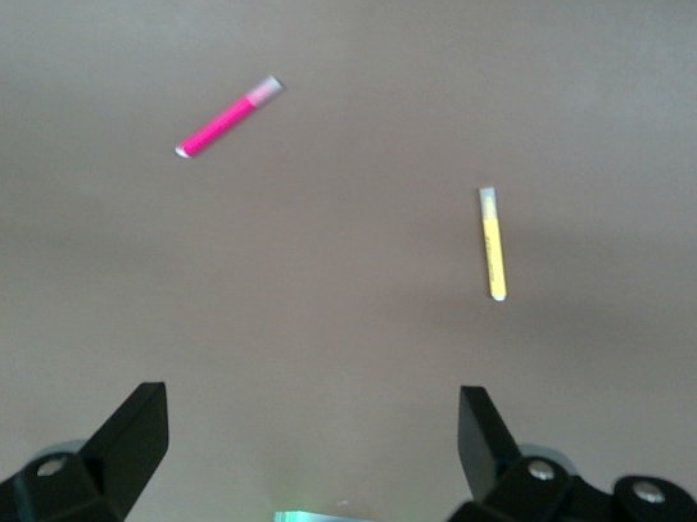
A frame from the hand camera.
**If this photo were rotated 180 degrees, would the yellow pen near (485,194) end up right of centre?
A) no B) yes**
A)

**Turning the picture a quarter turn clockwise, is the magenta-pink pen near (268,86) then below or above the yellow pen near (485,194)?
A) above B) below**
A)

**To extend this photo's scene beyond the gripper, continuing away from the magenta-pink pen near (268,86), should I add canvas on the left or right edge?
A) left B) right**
B)

